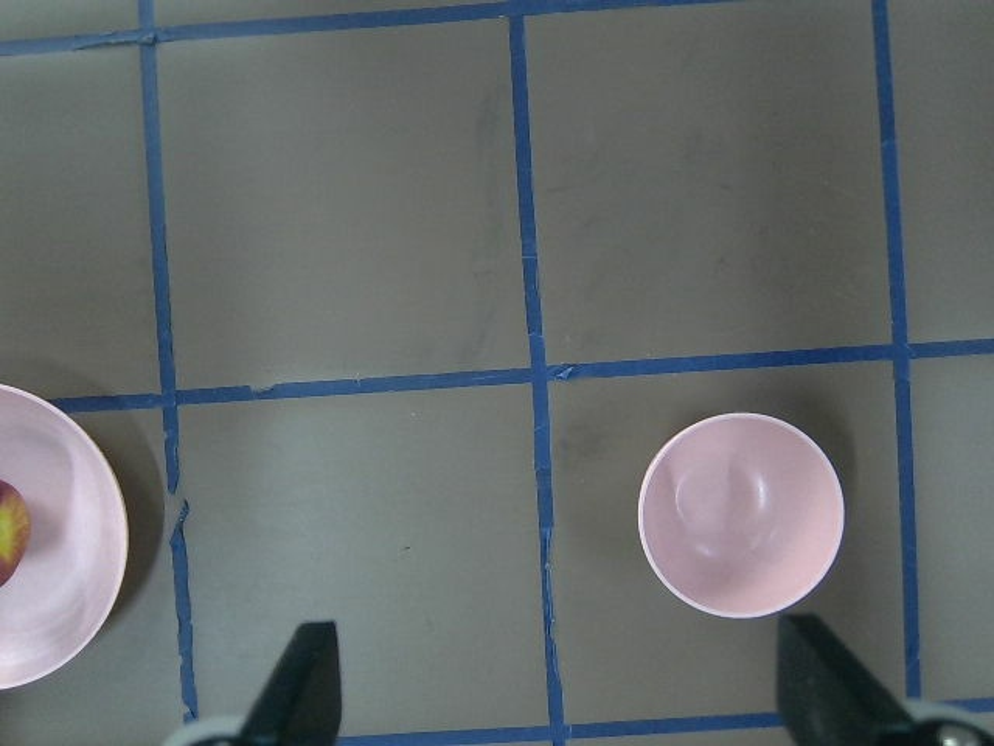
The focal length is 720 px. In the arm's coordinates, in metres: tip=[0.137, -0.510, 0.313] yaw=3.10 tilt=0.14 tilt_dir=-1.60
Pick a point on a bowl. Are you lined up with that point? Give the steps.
Bowl: pixel (740, 501)
Spot straight below the gripper: (525, 483)
Offset right in the picture ≈ 0.138 m
Offset up in the picture ≈ -0.013 m
Picture right, in the arm's axes = (cos(yaw), sin(yaw)) = (cos(3.10), sin(3.10)) = (-0.999, 0.042)
Picture up, in the arm's axes = (-sin(yaw), cos(yaw)) = (-0.042, -0.999)
Move = offset right × picture right + offset up × picture up = 0.138 × (-0.999, 0.042) + (-0.013) × (-0.042, -0.999) = (-0.137, 0.019) m
New position = tip + move = (0.137, -0.510) + (-0.137, 0.019) = (0.000, -0.491) m
Distance to move = √((-0.137)² + 0.019²) = 0.138 m
Lined up (within 0.02 m)? 0.138 ≥ 0.02, so no
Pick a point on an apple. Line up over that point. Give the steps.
Apple: pixel (16, 521)
Spot straight below the gripper: (525, 483)
Offset right in the picture ≈ -0.319 m
Offset up in the picture ≈ -0.016 m
Picture right, in the arm's axes = (cos(yaw), sin(yaw)) = (cos(3.10), sin(3.10)) = (-0.999, 0.042)
Picture up, in the arm's axes = (-sin(yaw), cos(yaw)) = (-0.042, -0.999)
Move = offset right × picture right + offset up × picture up = -0.319 × (-0.999, 0.042) + (-0.016) × (-0.042, -0.999) = (0.319, 0.003) m
New position = tip + move = (0.137, -0.510) + (0.319, 0.003) = (0.456, -0.507) m
Distance to move = √(0.319² + 0.003²) = 0.319 m
Lined up already (within 0.02 m)? 0.319 ≥ 0.02, so no
